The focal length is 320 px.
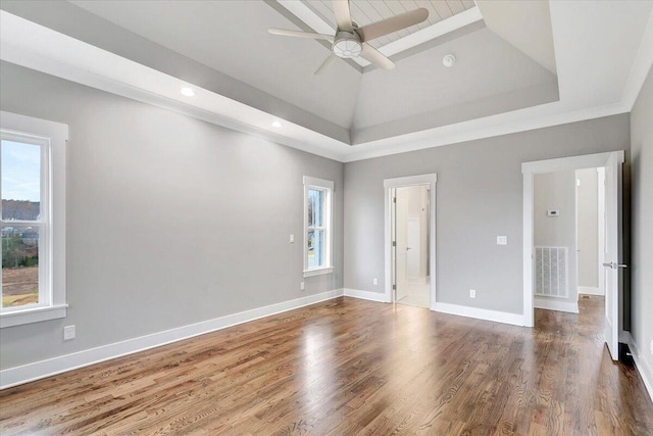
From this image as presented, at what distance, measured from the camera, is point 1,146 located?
2.65 m

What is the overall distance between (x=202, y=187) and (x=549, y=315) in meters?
5.35

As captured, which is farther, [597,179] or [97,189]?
[597,179]

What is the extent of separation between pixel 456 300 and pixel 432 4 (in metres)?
3.94

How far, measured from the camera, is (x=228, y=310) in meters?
4.28

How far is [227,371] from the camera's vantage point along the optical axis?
117 inches

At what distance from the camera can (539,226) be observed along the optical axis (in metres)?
5.32

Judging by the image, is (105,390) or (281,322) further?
(281,322)

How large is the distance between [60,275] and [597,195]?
8516mm

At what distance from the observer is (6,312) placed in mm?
2617

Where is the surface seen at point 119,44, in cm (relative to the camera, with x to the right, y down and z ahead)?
(-180, -151, 277)

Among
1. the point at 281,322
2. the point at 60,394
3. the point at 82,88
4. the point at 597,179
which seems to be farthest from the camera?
the point at 597,179

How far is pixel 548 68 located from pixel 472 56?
0.84m

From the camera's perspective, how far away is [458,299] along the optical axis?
4.86 metres

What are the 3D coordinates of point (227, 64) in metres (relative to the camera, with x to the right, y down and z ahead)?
(-1.10, -1.69, 3.51)

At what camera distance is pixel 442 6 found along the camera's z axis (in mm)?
3416

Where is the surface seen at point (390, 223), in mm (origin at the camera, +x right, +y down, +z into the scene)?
(1138, 91, 5672)

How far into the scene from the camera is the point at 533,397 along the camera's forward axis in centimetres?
249

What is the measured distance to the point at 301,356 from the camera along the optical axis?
10.8ft

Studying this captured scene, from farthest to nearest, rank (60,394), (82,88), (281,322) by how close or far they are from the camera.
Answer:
(281,322), (82,88), (60,394)

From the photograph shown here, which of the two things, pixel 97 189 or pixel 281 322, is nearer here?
pixel 97 189

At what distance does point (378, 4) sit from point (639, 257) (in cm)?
364

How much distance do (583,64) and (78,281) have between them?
199 inches
